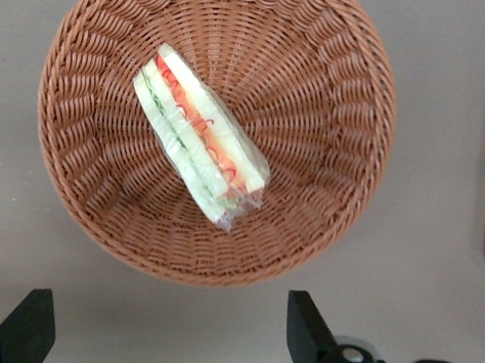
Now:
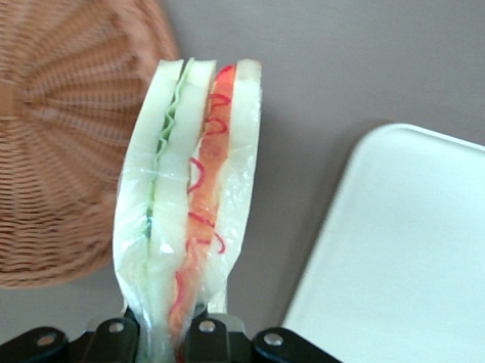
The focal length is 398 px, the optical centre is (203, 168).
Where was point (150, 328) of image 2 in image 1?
moved
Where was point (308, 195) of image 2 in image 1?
[482, 108]
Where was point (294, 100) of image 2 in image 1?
[448, 35]
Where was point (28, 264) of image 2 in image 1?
[280, 253]
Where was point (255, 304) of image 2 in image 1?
[460, 218]
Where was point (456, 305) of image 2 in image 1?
out of view
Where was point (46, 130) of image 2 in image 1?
[253, 140]
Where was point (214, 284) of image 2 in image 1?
moved
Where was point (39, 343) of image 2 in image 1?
on the gripper
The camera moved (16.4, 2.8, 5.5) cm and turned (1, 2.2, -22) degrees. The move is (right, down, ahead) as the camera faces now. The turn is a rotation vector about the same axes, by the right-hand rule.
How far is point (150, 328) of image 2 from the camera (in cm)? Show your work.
In image 1: it moved, so can't triangulate
Estimated depth: about 12.3 cm
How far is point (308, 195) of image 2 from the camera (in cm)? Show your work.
In image 1: (482, 108)
Lens distortion: small
With the camera's turn undone = (482, 108) rotated by (-1, -2.2, 22) degrees = (461, 219)
Parallax in x = 461 - 308 = 153 px
Pixels from centre = 461 - 203 = 258 px
Depth = (focal length * move right - pixels from centre * move ahead) / parallax = (398 * 16.4 - 258 * 5.5) / 153 = (6527.2 - 1419) / 153 = 5108.2 / 153 = 33.4 cm
